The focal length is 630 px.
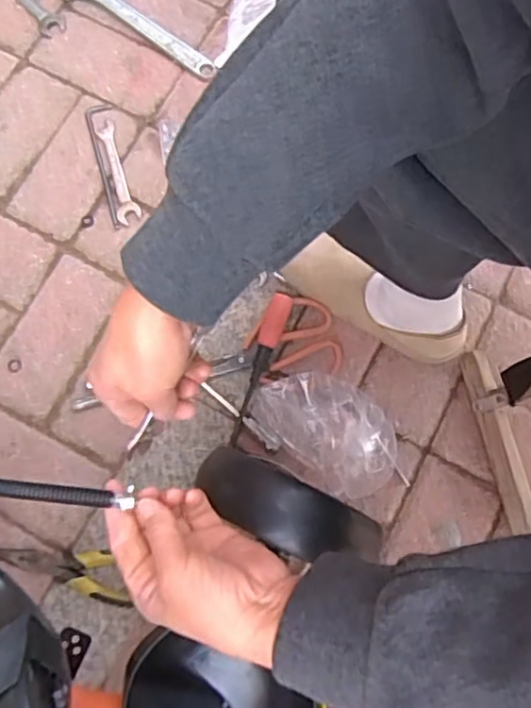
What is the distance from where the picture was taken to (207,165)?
1.043 ft

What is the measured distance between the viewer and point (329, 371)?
745 mm

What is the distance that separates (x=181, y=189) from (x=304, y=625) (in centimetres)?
23.7

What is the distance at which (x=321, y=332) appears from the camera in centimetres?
74.4

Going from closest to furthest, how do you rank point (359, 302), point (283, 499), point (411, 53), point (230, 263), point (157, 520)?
1. point (411, 53)
2. point (230, 263)
3. point (157, 520)
4. point (283, 499)
5. point (359, 302)

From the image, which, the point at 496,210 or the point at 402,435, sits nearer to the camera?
the point at 496,210

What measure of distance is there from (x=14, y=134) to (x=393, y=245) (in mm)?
532

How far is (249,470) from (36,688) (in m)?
0.307

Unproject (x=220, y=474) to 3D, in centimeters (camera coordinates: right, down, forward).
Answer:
(-4.1, 10.8, 57.7)

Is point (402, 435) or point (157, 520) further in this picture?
point (402, 435)

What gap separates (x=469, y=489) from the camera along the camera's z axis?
725mm

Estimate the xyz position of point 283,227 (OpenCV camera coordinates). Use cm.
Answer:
(0.9, -6.7, 33.0)

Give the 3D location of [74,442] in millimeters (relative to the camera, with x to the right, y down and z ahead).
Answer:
(-216, 100, 721)

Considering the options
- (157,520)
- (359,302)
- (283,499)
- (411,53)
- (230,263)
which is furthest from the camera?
(359,302)

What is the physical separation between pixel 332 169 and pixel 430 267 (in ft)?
0.880

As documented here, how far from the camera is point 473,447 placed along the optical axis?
2.398 ft

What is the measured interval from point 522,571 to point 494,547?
0.054 feet

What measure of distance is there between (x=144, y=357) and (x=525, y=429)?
1.732 ft

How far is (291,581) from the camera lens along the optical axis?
0.371m

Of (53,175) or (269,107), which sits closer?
(269,107)

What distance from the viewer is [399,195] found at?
430 mm

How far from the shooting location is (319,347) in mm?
744

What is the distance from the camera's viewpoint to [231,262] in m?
0.343
